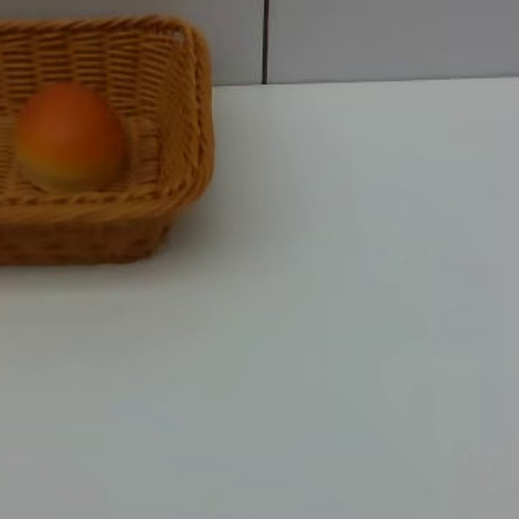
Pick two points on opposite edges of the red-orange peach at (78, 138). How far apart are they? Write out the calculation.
Physical span ≈ 6.5 cm
Edge pixels: (16, 138), (125, 138)
Span in the image = 125 − 16 = 109 px
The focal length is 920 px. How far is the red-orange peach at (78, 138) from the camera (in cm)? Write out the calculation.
Distance from the camera = focal length × physical span ÷ span in the image = 920 × 6.5 ÷ 109 = 54.9 cm
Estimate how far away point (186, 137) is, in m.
0.539
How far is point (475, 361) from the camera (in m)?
0.482
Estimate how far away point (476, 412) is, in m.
0.459
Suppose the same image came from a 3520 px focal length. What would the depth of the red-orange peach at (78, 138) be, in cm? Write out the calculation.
Distance from the camera = focal length × physical span ÷ span in the image = 3520 × 6.5 ÷ 109 = 209.9 cm
